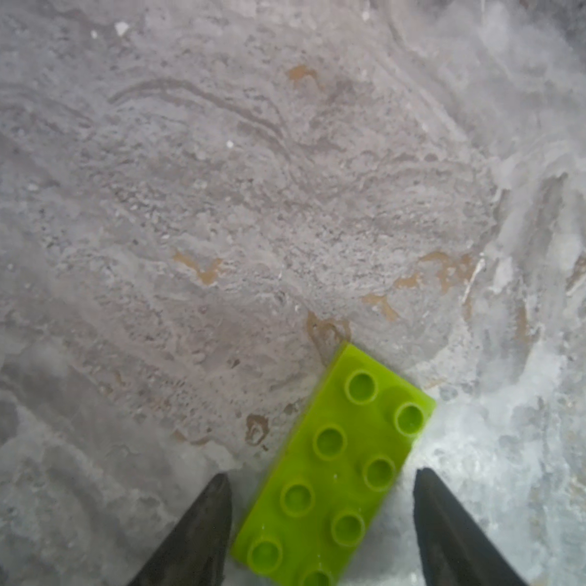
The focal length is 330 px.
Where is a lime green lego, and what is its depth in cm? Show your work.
Position in the image: (347, 450)
Edge pixels: (284, 448), (381, 501)
Span in the image = √((381 − 284)² + (501 − 448)²) = 111 px
Actual span ≈ 3.1 cm
Depth = focal length × actual span / span in the image = 330 × 3.1 / 111 = 9.2 cm
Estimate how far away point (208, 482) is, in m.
0.088
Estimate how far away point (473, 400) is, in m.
0.108
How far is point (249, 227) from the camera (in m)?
0.098
